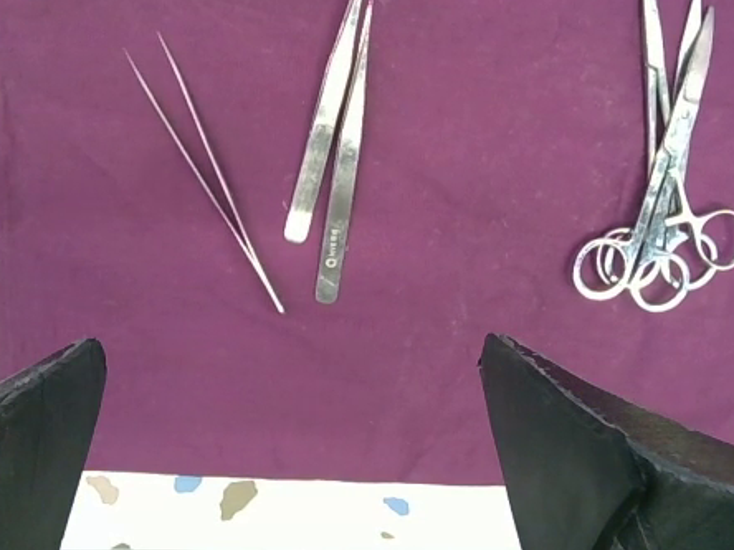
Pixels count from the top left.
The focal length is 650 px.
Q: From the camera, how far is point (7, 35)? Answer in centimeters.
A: 25.1 cm.
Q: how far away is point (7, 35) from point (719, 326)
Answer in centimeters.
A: 35.0 cm.
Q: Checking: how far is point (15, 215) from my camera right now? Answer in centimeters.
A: 27.1 cm.
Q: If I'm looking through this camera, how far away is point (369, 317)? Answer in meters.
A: 0.301 m.
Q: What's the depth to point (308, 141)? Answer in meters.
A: 0.276 m.
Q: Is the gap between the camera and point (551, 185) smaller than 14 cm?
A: No.
